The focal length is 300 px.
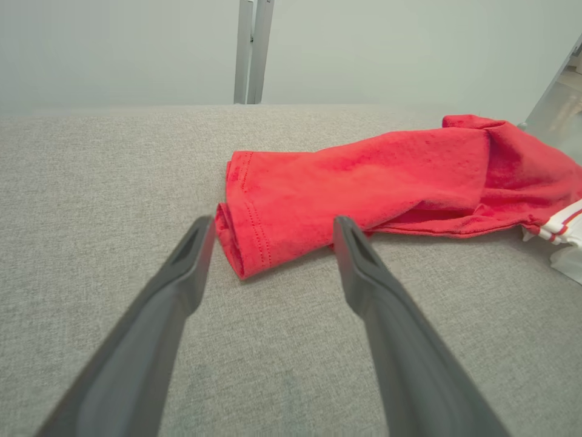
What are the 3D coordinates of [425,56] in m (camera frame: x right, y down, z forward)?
(0.372, -0.447, 0.828)

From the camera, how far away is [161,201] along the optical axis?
0.742 ft

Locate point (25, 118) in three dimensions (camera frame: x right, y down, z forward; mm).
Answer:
(-295, -111, 294)

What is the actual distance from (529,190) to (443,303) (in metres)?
0.17

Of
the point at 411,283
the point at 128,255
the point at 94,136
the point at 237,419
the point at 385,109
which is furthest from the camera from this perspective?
the point at 385,109

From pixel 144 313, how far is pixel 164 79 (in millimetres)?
703

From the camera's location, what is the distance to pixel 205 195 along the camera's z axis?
0.24m

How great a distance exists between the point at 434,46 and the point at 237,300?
0.92 m

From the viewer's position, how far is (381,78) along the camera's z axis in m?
0.84

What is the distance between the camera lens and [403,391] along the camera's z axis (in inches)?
2.57

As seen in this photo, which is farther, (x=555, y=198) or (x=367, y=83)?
(x=367, y=83)

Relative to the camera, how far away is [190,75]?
650 millimetres

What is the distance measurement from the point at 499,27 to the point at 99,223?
1084mm

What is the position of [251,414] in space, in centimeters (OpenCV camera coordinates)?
(-1.9, 9.6, 14.5)

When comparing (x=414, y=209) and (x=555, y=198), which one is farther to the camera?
(x=555, y=198)

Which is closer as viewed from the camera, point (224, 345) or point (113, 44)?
point (224, 345)

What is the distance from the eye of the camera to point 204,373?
15.1 centimetres

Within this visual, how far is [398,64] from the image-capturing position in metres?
0.82

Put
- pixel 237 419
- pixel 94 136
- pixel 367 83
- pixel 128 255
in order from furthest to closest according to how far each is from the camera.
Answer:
pixel 367 83 → pixel 94 136 → pixel 128 255 → pixel 237 419

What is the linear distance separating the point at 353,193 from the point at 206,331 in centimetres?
14.7

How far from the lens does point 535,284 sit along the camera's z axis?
0.841 ft

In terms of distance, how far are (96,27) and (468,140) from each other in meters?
0.65

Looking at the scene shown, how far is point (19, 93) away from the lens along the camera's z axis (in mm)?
526
